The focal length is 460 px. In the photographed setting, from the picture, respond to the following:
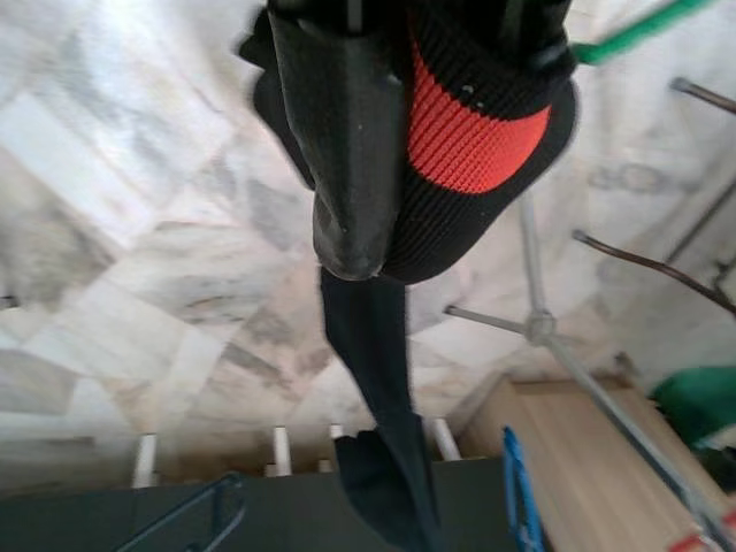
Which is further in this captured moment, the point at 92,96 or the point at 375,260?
the point at 92,96

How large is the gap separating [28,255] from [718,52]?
4.859ft

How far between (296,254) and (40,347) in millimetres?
636

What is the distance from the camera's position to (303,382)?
134.7 cm

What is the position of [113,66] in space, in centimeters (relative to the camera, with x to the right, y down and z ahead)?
(-41.0, -34.9, 73.5)

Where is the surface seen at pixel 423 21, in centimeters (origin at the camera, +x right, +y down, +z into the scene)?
(0.8, -3.6, 6.2)

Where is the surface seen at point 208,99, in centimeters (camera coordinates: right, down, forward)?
(-27.9, -32.1, 80.0)

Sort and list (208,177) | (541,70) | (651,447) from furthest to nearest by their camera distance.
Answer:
(208,177)
(651,447)
(541,70)

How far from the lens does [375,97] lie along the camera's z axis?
0.07 m

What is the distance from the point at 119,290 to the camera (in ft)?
3.30

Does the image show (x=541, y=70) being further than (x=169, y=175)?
No

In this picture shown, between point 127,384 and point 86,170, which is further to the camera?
point 127,384

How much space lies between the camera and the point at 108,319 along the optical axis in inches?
41.35

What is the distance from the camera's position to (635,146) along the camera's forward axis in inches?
42.05

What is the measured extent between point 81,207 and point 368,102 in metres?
0.98

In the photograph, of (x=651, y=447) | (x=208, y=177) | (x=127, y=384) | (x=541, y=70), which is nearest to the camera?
(x=541, y=70)

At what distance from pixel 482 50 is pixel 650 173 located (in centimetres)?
129.6

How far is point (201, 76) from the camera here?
0.77m

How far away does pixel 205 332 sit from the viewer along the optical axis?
1141mm

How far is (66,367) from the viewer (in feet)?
3.66

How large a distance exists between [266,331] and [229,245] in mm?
282

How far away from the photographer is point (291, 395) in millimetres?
1370
